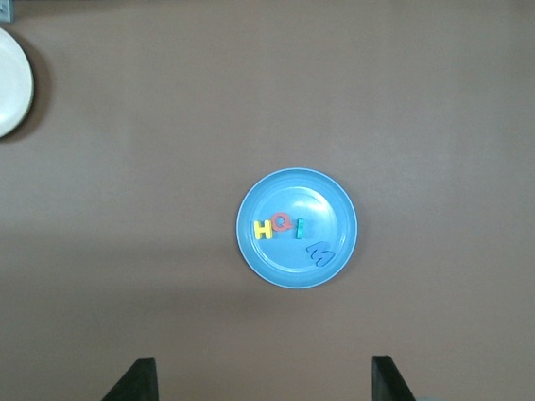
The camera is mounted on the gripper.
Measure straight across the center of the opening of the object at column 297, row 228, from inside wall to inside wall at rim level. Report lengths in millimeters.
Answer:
185
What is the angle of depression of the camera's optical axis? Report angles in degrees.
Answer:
83
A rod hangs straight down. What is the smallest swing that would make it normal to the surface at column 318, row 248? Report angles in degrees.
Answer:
6
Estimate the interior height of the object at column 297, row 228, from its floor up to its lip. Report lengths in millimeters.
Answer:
18
